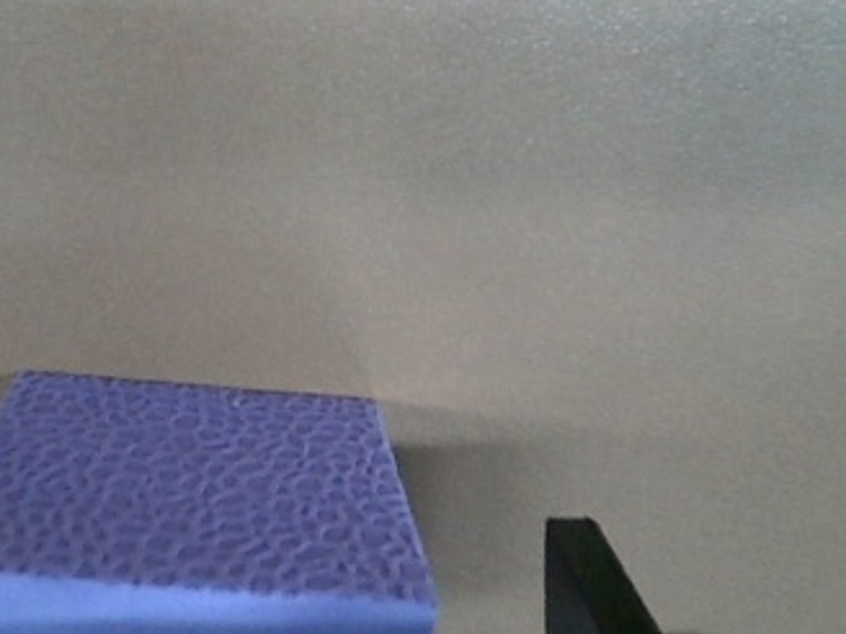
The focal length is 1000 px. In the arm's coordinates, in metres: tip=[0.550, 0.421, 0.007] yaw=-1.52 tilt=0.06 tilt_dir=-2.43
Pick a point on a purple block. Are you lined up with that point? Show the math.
Purple block: at (174, 586)
Where the gripper would land: (252, 539)
Offset right in the picture ≈ -0.008 m
Offset up in the picture ≈ 0.021 m, after correcting for the viewing angle (in raw pixels, the point is below the landing spot)
Picture right, in the arm's axes = (cos(yaw), sin(yaw)) = (cos(-1.52), sin(-1.52)) = (0.051, -0.999)
Picture up, in the arm's axes = (-sin(yaw), cos(yaw)) = (0.999, 0.051)
Move = offset right × picture right + offset up × picture up = -0.008 × (0.051, -0.999) + 0.021 × (0.999, 0.051) = (0.021, 0.009) m
New position = tip + move = (0.550, 0.421) + (0.021, 0.009) = (0.571, 0.430) m
Length of the move = √(0.021² + 0.009²) = 0.023 m
Lined up (within 0.02 m)? 0.023 ≥ 0.02, so no
